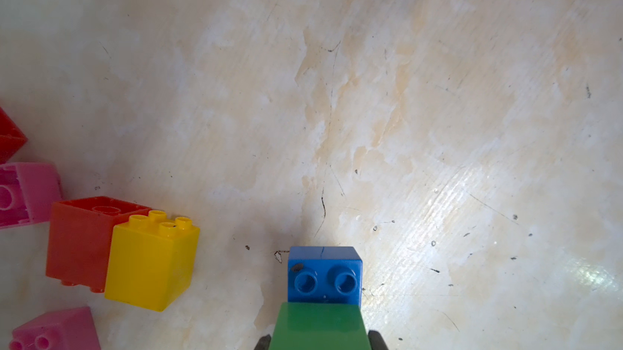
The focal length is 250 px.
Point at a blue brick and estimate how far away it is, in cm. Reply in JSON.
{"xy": [324, 268], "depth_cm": 10.1}
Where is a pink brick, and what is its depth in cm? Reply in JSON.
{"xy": [54, 343], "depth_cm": 14.5}
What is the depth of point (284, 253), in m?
0.16
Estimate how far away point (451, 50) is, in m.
0.14
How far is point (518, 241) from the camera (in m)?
0.16
